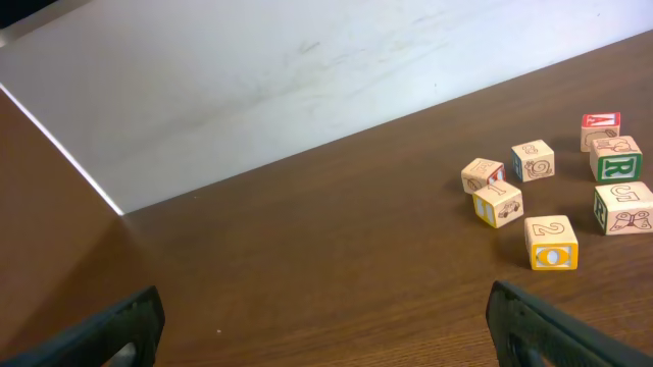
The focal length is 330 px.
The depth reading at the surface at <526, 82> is fifty-three centimetres.
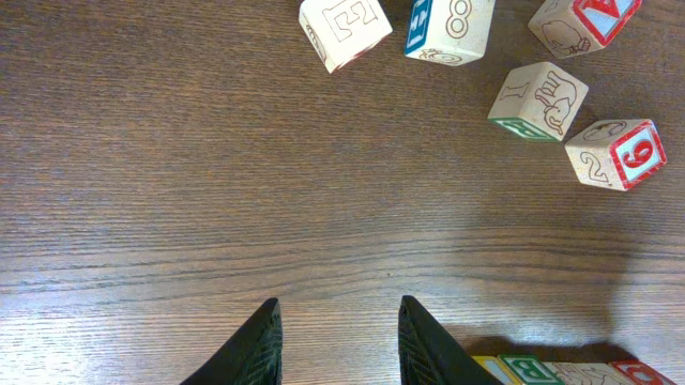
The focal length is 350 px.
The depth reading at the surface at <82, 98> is seventeen centimetres.
